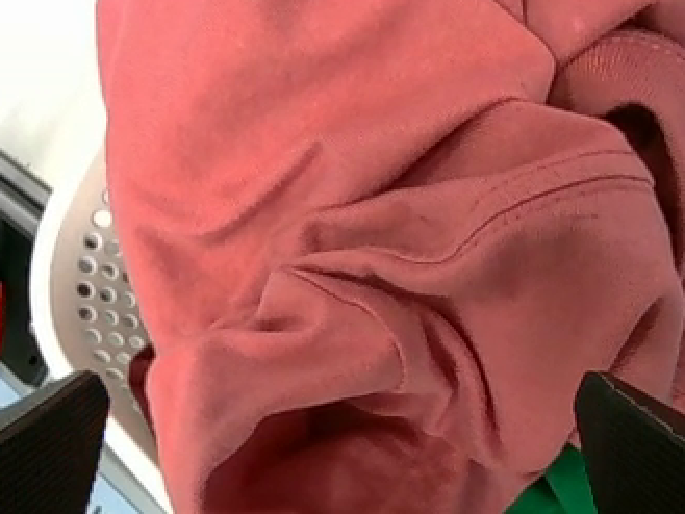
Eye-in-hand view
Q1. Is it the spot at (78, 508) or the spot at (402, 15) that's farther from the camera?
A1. the spot at (402, 15)

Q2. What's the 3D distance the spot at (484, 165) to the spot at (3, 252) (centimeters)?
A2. 39.8 cm

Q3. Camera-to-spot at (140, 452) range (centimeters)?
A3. 31.8 cm

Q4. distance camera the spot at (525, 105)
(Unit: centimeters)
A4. 17.1 cm

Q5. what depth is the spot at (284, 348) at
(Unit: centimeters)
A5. 17.5 cm

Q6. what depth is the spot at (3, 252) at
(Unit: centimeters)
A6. 49.6 cm

